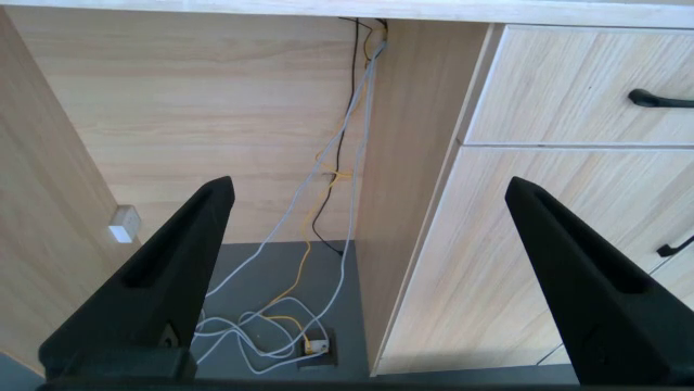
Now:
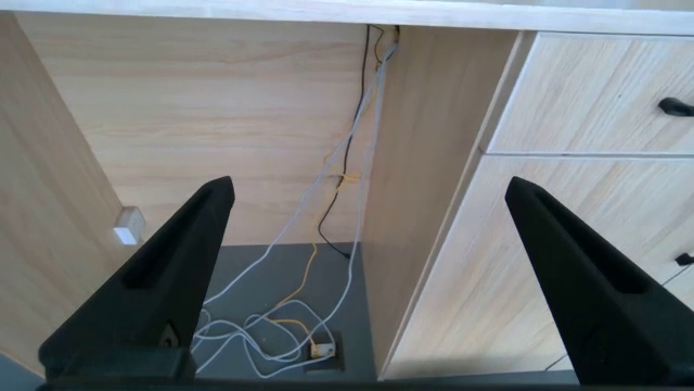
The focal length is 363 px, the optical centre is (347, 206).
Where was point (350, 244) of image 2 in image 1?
[343, 242]
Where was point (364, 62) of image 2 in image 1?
[354, 60]
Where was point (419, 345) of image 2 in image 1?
[408, 340]
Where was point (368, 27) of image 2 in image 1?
[356, 25]
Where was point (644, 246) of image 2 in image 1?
[625, 237]
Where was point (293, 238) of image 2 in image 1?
[287, 236]
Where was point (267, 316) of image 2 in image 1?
[261, 313]
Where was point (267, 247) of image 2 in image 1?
[259, 244]
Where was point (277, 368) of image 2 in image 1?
[270, 364]
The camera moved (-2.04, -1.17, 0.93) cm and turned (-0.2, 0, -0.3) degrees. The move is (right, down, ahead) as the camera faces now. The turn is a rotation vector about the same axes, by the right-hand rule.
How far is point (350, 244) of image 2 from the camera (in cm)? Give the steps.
In image 1: (343, 242)
Lens distortion: small
Without the rotation = (343, 242) rotated by (0.2, 0, 0.3) degrees = (343, 241)
Shift in x = 343 − 350 = -7 px, too small to triangulate
Estimated depth ≈ 126.4 cm
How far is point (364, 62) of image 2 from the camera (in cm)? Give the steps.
In image 1: (354, 60)
Lens distortion: small
Without the rotation = (354, 60) rotated by (0.2, 0, 0.3) degrees = (355, 59)
Shift in x = 355 − 364 = -9 px, too small to triangulate
Estimated depth ≈ 80.6 cm
